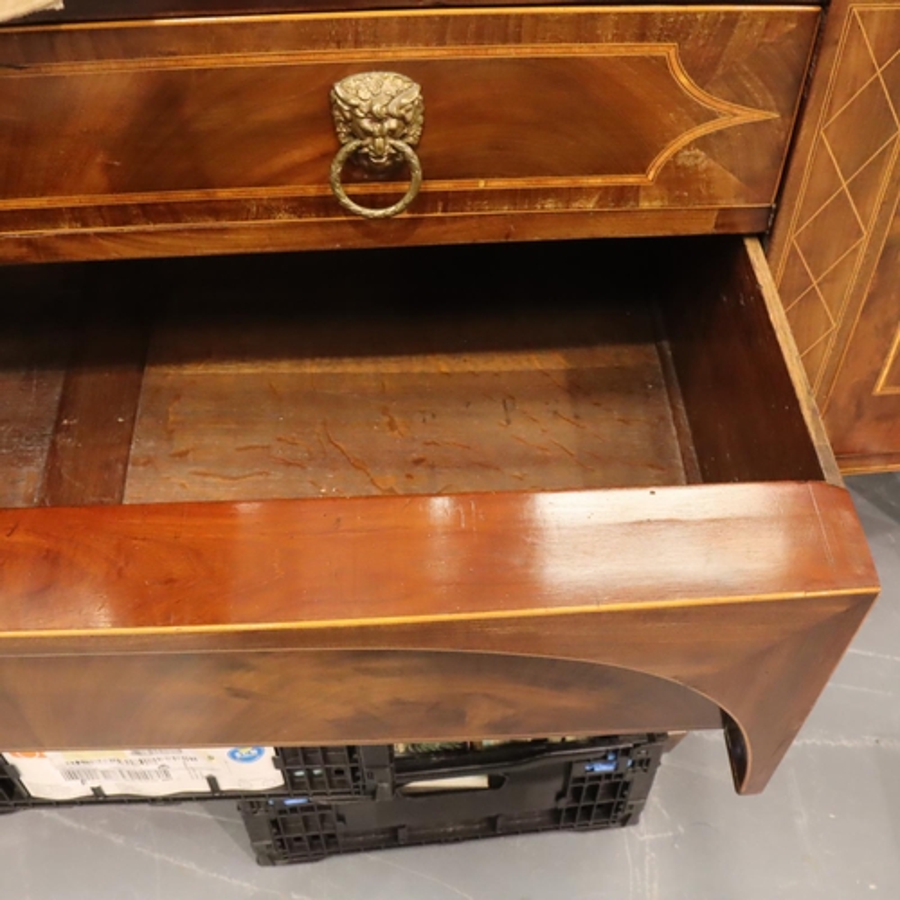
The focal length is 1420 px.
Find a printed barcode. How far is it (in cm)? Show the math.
Pixel: (116, 774)
Edge pixels: (62, 774), (170, 774)
Apparent size = 170 - 62 = 108 px
True size ≈ 8.8 cm
Distance = focal length · true size / apparent size = 1420 · 8.8 / 108 = 115.7 cm
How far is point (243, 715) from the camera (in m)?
0.903
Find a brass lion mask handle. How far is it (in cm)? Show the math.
Pixel: (377, 132)
Edge pixels: (375, 218), (378, 72)
Apparent size = √((378 - 375)² + (218 - 72)²) = 146 px
True size ≈ 9.1 cm
Distance = focal length · true size / apparent size = 1420 · 9.1 / 146 = 88.5 cm
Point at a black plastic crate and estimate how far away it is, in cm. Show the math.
Pixel: (468, 810)
Edge pixels: (249, 836), (656, 767)
Apparent size = √((656 - 249)² + (836 - 767)²) = 413 px
True size ≈ 34.5 cm
Distance = focal length · true size / apparent size = 1420 · 34.5 / 413 = 118.6 cm
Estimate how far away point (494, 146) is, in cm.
92.4
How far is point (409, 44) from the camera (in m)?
0.873
